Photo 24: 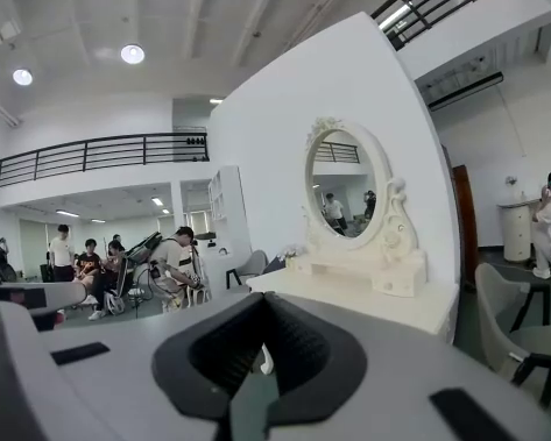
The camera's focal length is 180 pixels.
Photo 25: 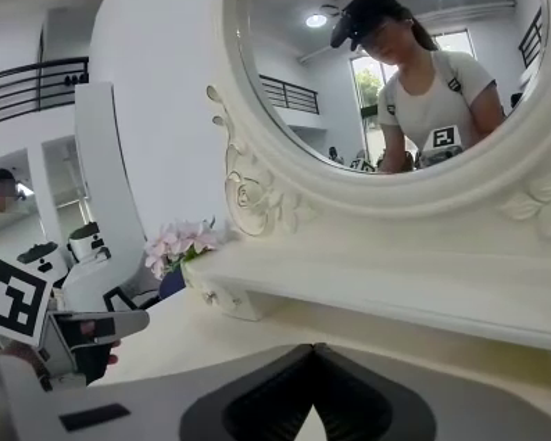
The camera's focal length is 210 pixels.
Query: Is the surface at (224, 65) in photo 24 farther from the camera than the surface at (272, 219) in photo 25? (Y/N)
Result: Y.
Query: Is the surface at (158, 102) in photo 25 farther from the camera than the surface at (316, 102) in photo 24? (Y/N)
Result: N.
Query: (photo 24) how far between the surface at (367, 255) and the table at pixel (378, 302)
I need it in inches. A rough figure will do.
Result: 10
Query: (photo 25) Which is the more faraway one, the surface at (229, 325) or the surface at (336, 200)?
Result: surface at (229, 325)
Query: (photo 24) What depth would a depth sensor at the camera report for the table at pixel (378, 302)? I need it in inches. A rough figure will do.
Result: 22
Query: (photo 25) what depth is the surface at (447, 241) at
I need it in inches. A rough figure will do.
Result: 7
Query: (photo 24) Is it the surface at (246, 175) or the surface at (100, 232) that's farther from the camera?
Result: surface at (100, 232)
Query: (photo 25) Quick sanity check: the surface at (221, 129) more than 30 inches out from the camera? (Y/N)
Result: N.
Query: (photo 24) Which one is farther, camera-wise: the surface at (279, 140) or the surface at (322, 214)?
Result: surface at (279, 140)
